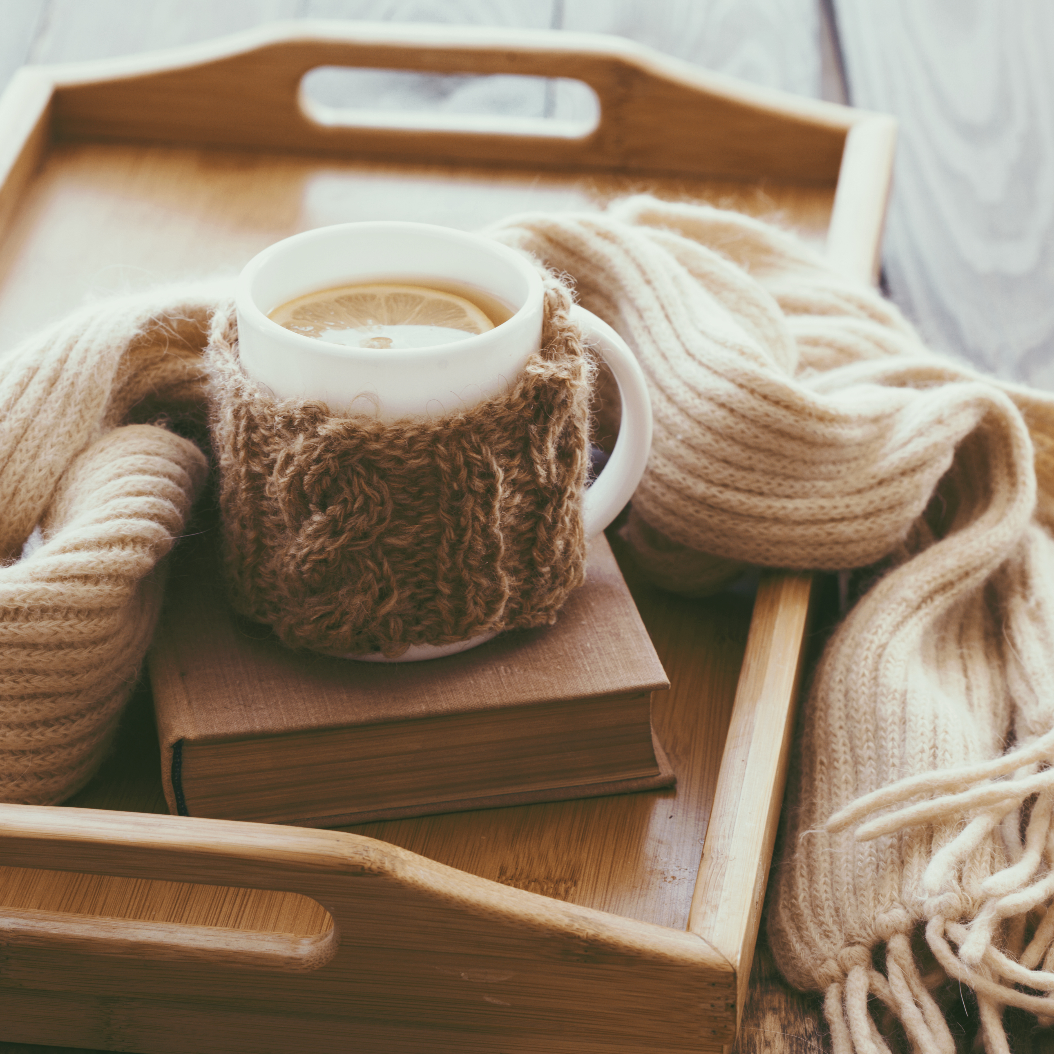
The actual distance between the white ceramic mug at (x=425, y=366) and the mug rim at (x=379, y=354) is close to twelve millimetres.
The true width of the white ceramic mug at (x=425, y=366) is one hundred fifteen millimetres.
Relative to the camera, the mug rim at (x=379, y=354) sits at a depth of four hundred forty-six millimetres.
